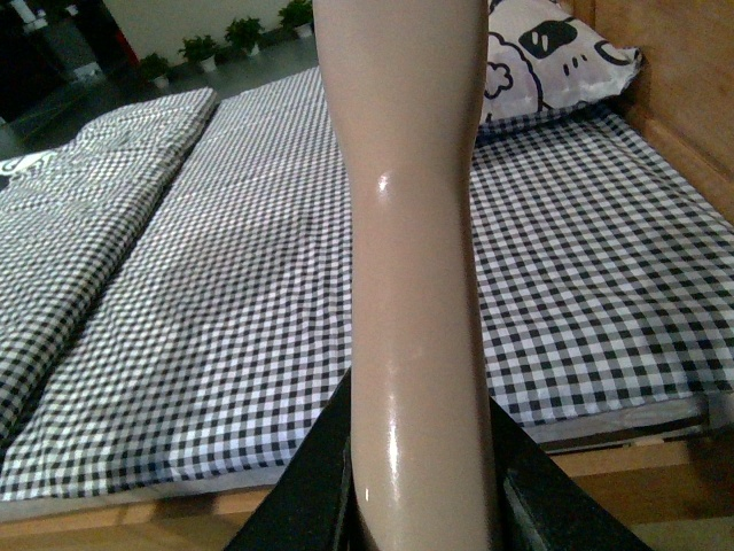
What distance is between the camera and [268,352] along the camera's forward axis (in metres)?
0.63

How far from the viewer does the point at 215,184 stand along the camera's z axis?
1106 millimetres

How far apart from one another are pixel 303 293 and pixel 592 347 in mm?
407

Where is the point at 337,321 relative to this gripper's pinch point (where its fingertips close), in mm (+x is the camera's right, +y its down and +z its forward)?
(-48, 35, 536)

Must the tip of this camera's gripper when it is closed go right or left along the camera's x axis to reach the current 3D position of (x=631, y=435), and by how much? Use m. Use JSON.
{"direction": "right", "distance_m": 0.274}

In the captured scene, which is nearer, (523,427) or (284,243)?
(523,427)

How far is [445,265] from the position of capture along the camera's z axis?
83 millimetres

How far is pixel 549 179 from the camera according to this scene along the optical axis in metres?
0.71

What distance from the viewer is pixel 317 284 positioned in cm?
71.1

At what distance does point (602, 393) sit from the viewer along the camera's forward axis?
1.500 feet

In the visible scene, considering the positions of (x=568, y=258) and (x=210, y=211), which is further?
(x=210, y=211)

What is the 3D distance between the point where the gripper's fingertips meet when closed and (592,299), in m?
0.49

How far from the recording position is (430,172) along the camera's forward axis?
9.0 centimetres

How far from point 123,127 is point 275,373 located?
4.384 ft

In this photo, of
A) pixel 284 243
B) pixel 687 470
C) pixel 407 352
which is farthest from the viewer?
pixel 284 243

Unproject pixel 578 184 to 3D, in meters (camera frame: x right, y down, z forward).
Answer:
(0.318, -0.144, 0.681)

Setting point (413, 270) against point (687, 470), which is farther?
point (687, 470)

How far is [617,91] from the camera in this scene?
2.369 ft

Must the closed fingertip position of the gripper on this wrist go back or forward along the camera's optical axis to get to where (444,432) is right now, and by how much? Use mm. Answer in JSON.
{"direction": "back", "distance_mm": 29}

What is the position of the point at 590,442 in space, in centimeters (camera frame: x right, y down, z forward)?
(24.1, 17.5, 48.9)

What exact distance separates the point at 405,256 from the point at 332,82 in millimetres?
46

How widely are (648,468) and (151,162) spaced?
1243 millimetres

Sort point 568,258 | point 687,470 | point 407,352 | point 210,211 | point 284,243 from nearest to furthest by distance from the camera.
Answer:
point 407,352 → point 687,470 → point 568,258 → point 284,243 → point 210,211

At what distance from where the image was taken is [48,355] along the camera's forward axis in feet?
2.47

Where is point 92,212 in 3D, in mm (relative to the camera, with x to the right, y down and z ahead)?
(-636, -156, 1052)

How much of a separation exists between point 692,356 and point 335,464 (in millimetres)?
499

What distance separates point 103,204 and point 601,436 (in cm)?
110.7
